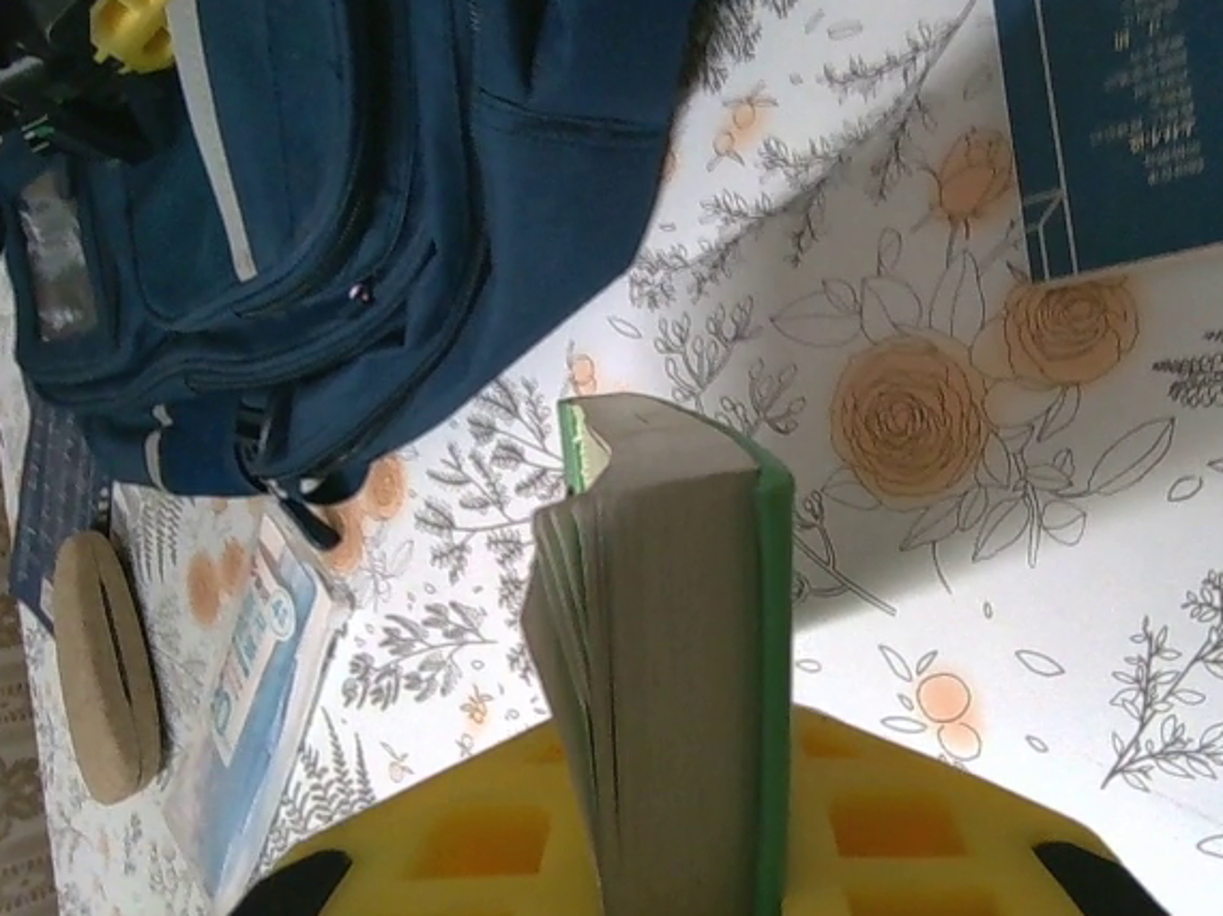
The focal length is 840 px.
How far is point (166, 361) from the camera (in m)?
0.328
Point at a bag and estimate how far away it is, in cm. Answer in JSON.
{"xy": [402, 172], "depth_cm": 22.2}
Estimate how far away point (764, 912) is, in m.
0.063
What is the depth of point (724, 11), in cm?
22.8
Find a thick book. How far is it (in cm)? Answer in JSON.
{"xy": [659, 586], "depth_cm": 5.6}
